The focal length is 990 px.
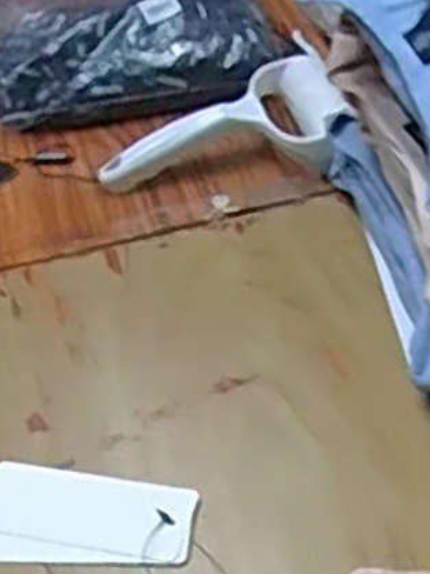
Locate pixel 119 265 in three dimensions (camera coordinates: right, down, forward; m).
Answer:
(-0.063, -0.013, 0.671)

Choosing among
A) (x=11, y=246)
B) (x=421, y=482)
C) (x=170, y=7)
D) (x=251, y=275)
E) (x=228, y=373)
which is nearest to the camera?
(x=421, y=482)

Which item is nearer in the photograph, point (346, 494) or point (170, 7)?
point (346, 494)

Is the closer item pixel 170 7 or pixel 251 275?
pixel 251 275

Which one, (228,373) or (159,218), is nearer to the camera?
(228,373)

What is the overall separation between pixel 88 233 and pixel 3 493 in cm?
22.9

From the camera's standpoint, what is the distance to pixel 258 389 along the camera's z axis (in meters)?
0.576

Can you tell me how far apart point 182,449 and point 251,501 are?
56 mm

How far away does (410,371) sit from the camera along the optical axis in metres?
0.555

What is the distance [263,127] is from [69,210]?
0.153 m

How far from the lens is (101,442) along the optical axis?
563mm

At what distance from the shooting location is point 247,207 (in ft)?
2.332

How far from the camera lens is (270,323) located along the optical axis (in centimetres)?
60.9

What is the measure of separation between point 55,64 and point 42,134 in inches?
2.31

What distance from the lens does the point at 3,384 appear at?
0.601m

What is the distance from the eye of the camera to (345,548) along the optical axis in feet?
1.629

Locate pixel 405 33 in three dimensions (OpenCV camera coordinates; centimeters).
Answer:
(9.5, -12.5, 50.1)

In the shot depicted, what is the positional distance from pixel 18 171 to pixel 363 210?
290 mm

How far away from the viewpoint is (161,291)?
645 mm

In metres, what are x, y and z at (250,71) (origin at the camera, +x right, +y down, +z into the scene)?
(0.029, -0.170, 0.813)

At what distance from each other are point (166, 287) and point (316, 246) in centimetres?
10.3

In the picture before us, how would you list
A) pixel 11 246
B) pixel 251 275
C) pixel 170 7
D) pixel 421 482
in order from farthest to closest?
pixel 170 7
pixel 11 246
pixel 251 275
pixel 421 482

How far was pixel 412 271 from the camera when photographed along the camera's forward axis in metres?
0.576
